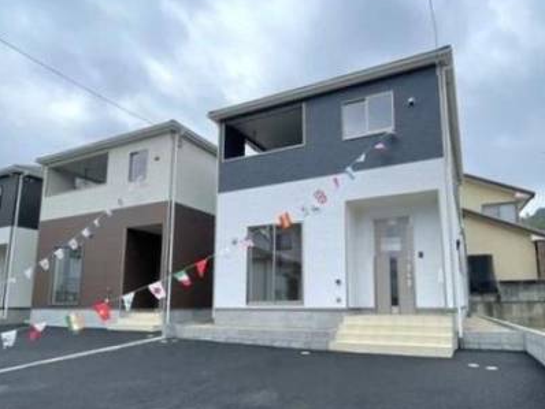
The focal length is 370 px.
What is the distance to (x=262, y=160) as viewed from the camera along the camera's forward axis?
9.58 metres

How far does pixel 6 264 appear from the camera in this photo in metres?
14.6

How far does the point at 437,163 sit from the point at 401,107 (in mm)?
1521

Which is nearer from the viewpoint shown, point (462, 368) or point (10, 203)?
point (462, 368)

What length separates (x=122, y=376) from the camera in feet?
17.4

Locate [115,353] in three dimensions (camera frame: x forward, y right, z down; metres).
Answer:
(7.11, -2.98, 2.88)

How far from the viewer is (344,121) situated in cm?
875

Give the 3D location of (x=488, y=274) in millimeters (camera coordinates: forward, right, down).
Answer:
(14017, 8693, 2804)

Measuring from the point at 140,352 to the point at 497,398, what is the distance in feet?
20.3

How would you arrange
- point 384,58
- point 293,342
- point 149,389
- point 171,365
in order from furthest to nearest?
point 384,58
point 293,342
point 171,365
point 149,389

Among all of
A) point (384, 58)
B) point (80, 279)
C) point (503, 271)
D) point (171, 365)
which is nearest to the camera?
point (171, 365)

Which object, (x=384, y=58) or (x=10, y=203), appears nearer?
(x=384, y=58)

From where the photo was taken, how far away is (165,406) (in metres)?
3.93

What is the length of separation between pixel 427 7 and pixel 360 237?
461 centimetres

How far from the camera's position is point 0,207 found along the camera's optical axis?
1524cm

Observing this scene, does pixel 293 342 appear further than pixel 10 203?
No

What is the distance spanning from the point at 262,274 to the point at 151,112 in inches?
230

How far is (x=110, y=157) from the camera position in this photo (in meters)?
12.3

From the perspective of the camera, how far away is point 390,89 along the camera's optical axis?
8345 mm

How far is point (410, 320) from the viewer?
22.4 ft

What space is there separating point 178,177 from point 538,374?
9.62 m

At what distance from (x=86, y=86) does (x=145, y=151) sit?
2785 millimetres

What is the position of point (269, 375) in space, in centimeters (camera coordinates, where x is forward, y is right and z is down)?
(512, -4, 247)
